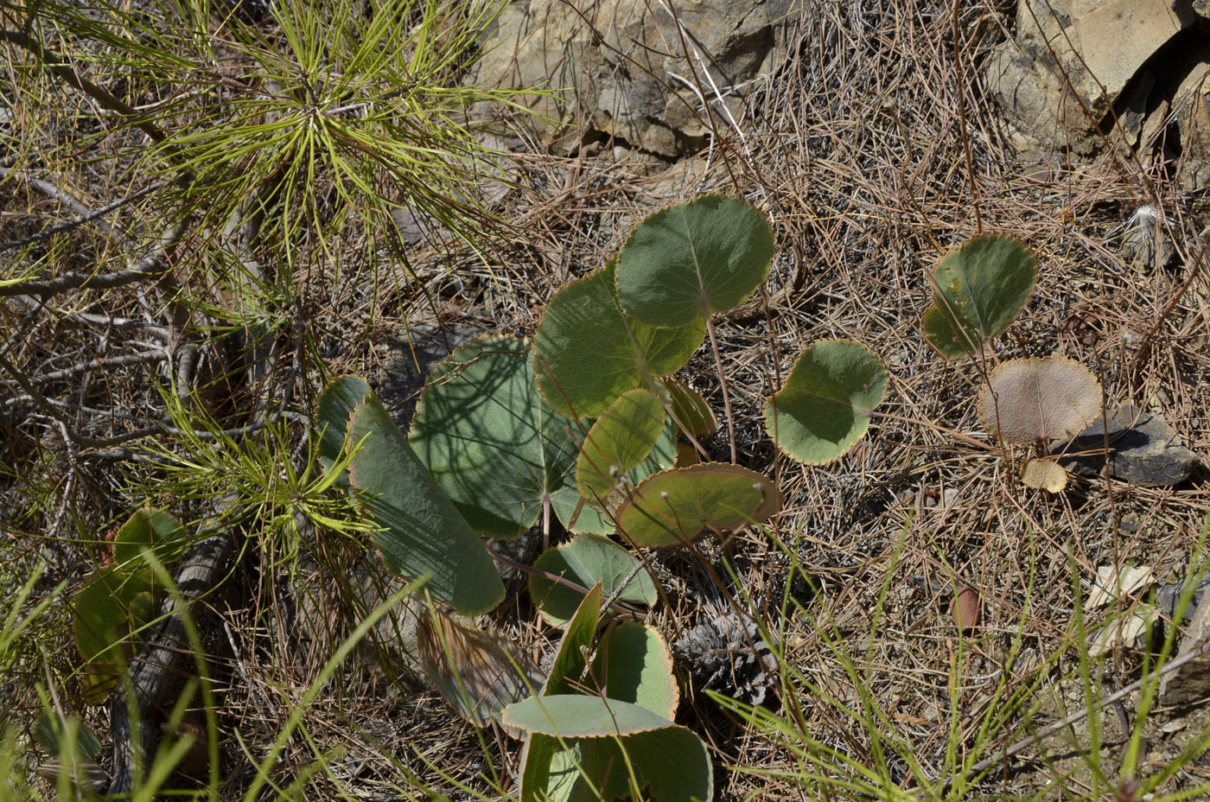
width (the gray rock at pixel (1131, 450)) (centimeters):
4.1
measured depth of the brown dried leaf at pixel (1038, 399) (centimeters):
62.0
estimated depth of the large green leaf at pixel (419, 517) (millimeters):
611
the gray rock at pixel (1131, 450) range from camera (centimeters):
61.9
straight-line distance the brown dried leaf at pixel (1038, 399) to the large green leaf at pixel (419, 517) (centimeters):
35.6
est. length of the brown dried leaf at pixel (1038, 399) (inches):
2.7
